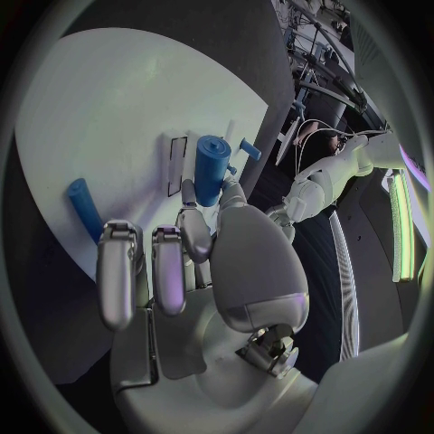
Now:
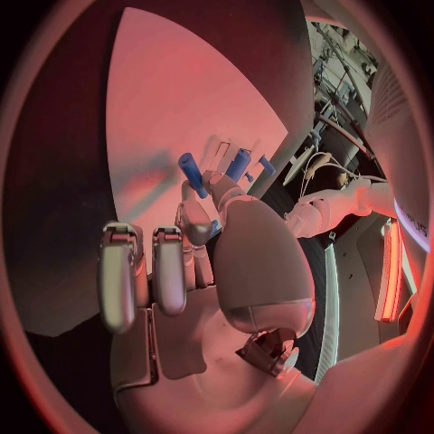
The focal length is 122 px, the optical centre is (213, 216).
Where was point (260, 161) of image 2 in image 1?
[242, 147]
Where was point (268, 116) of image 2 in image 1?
[236, 90]
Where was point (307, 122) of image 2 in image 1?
[288, 91]
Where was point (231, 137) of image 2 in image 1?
[190, 130]
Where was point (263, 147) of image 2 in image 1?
[241, 130]
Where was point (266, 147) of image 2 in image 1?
[245, 129]
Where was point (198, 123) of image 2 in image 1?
[132, 129]
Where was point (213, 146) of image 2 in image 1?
[168, 149]
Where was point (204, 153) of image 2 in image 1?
[157, 162]
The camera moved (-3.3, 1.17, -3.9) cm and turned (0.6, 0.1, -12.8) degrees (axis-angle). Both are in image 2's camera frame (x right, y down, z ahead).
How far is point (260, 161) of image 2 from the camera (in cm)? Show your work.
In image 1: (242, 147)
Lens distortion: too large to triangulate
Depth by eye ≈ 26.0 cm
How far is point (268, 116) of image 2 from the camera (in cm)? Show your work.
In image 1: (236, 90)
Lens distortion: too large to triangulate
Depth by eye ≈ 17.3 cm
